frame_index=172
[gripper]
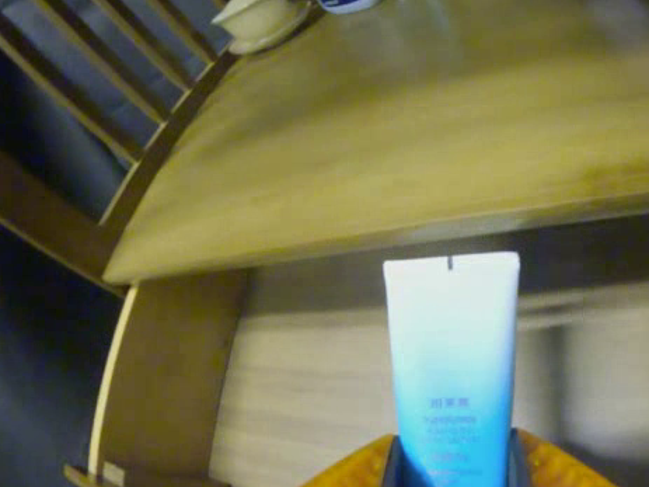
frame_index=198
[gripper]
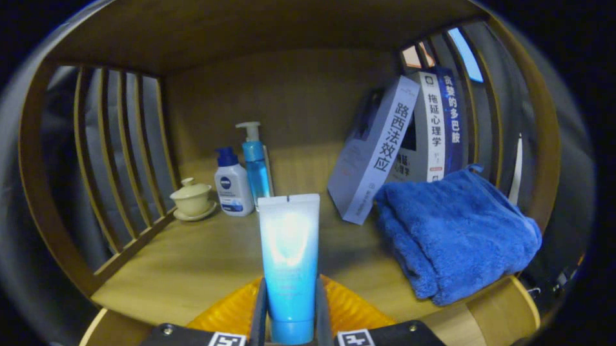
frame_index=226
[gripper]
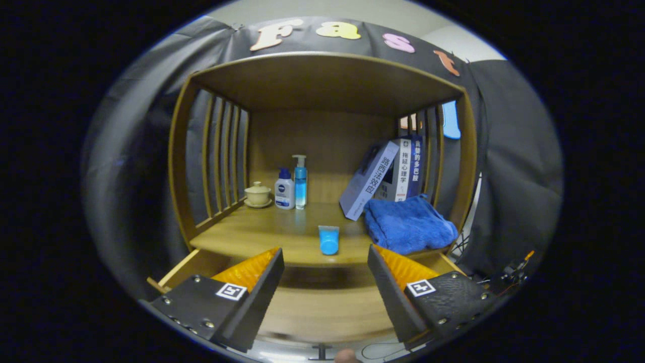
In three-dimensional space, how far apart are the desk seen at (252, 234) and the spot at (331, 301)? 9.1 inches
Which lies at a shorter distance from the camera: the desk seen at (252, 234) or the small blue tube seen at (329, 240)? The small blue tube
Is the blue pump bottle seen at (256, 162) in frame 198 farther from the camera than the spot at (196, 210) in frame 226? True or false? False
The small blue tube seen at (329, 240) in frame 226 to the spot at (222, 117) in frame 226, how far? 16.0 inches
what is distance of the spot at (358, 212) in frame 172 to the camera 7.7 inches
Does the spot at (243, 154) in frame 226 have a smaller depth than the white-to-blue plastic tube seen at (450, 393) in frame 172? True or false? False
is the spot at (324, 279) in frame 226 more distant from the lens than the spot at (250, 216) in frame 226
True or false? False
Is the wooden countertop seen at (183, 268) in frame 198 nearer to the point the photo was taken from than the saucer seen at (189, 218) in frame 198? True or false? True
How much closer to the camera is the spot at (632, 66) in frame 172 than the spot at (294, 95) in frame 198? 9.7 inches
